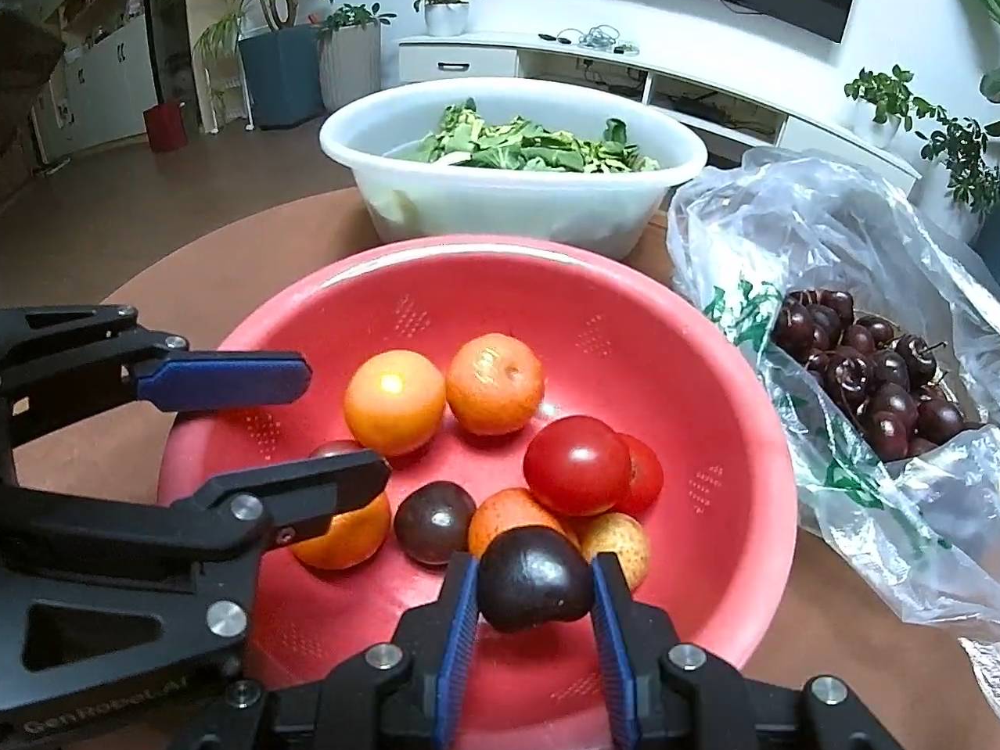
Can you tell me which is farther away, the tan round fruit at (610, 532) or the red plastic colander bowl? red plastic colander bowl
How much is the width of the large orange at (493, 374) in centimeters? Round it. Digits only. 4
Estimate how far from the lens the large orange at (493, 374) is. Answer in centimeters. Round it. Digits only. 17
